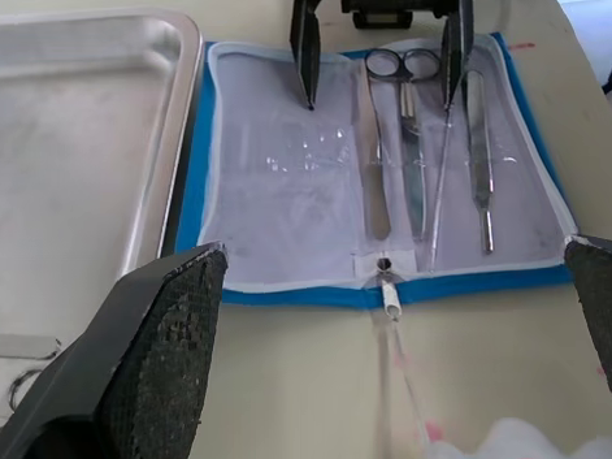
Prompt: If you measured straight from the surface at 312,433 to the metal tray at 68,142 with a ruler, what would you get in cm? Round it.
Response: 21

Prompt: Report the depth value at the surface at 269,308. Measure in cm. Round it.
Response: 22

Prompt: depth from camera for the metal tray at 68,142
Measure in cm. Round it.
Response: 29

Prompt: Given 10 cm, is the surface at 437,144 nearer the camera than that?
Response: No.

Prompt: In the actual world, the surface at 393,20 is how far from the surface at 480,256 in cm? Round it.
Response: 17

